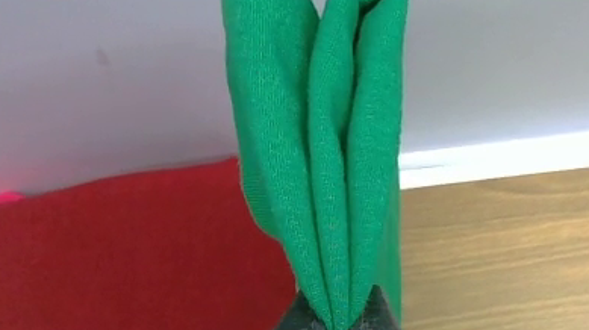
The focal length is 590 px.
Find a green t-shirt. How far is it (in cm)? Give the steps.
Location: (321, 100)
Edge pixels: (238, 141), (400, 141)
Size in pixels = 400 - 238 = 162 px
Real size: about 3.6 cm
Depth = focal length * real size / size in pixels = 590 * 3.6 / 162 = 13.1 cm
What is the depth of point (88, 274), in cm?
30.8
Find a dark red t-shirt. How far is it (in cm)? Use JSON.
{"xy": [79, 282], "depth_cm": 30.7}
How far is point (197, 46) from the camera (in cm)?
24.8
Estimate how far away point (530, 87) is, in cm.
31.6
